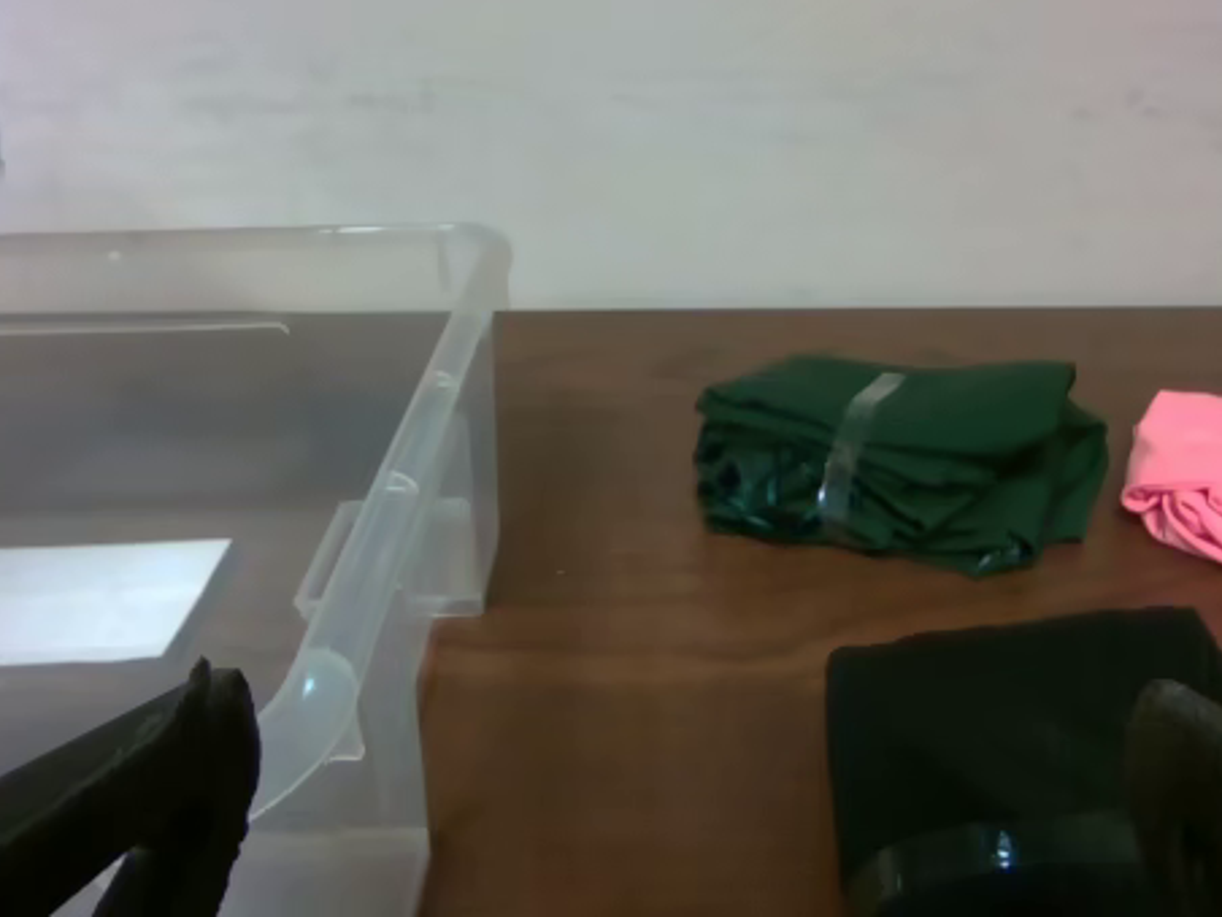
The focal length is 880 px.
the green garment estimated length: 19 centimetres
range to the container: 37 centimetres
